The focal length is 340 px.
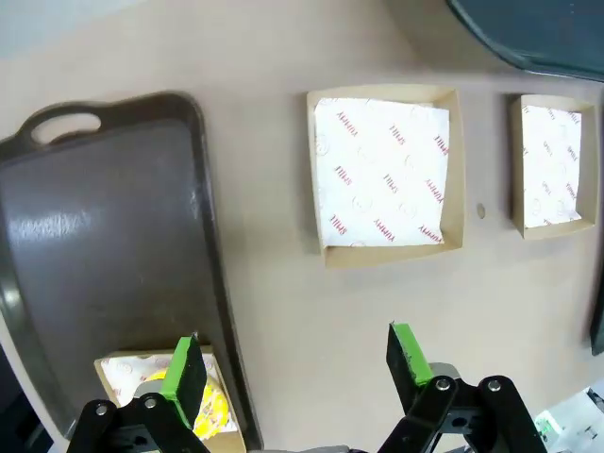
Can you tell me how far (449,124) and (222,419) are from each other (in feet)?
1.179

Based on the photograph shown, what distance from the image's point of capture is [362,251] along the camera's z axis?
0.304 meters

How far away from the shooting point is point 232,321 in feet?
1.030

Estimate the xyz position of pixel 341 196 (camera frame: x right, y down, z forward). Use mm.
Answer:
(35, -30, 300)

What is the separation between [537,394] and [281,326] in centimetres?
41.2

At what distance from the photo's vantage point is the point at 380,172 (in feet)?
0.977

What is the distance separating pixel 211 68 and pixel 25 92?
0.213 m

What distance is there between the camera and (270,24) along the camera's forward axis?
26.2cm

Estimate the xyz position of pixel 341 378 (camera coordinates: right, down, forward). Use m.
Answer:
(0.043, 0.160, 0.344)

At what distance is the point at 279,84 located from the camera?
0.275m

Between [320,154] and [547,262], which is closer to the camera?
[320,154]

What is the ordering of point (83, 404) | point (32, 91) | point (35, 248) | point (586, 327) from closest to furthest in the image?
point (32, 91) < point (35, 248) < point (83, 404) < point (586, 327)

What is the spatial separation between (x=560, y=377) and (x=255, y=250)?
499 mm

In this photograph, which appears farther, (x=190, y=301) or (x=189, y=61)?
(x=190, y=301)

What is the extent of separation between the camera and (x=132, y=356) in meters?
0.291

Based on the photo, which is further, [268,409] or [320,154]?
[268,409]

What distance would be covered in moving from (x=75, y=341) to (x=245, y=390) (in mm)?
201

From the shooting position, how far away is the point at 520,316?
348mm

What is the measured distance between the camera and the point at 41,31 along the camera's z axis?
238 mm

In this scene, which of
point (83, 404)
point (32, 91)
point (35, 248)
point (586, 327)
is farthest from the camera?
point (586, 327)

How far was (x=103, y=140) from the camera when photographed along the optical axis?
27.1 cm

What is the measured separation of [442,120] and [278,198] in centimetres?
16.6

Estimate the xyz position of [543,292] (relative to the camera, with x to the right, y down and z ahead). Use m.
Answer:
(0.299, 0.076, 0.344)
